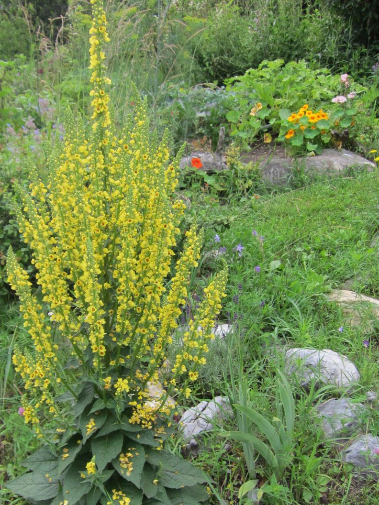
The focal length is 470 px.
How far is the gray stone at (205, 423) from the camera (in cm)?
240.8
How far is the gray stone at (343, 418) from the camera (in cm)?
223.8
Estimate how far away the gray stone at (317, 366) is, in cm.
247.5
